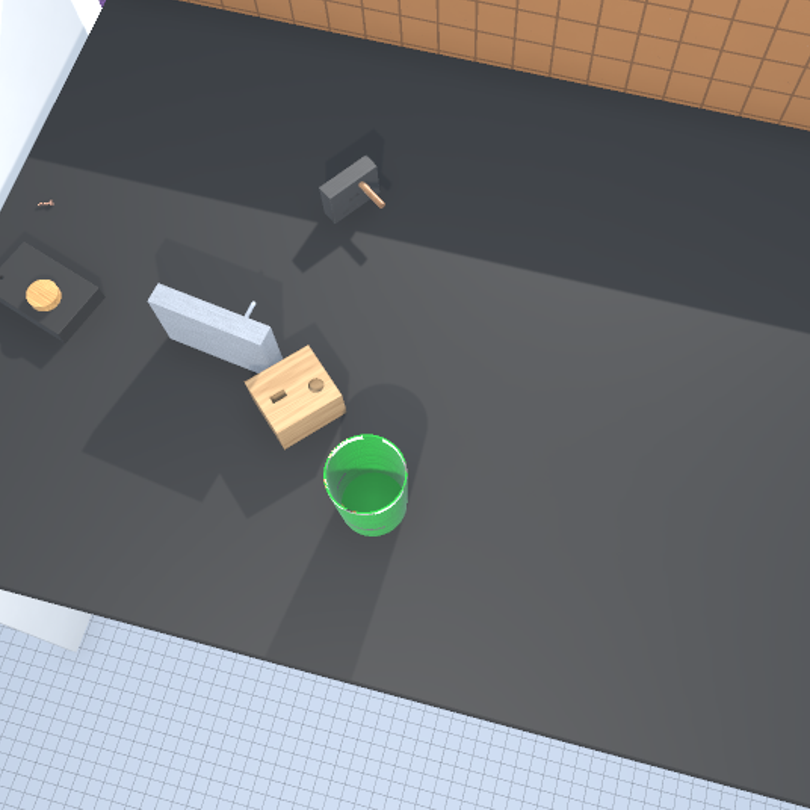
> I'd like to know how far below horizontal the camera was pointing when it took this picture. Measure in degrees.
68 deg
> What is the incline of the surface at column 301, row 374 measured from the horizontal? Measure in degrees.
1 deg
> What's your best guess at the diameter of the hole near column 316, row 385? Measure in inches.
0.7 in
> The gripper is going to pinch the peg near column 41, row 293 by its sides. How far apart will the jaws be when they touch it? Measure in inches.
1.5 in
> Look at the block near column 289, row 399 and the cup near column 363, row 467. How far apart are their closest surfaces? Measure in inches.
2.8 in
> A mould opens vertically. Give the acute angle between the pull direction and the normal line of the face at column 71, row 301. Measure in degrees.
0 deg
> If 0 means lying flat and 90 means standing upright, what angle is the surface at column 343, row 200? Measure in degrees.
90 deg
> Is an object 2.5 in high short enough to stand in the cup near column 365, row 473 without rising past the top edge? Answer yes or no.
yes
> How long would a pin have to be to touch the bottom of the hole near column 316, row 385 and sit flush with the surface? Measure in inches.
0.3 in
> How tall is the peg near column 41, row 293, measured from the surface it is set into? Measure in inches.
0.5 in
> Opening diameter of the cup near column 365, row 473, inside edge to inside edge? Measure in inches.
3.3 in
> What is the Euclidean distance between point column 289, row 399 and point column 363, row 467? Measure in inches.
4.5 in
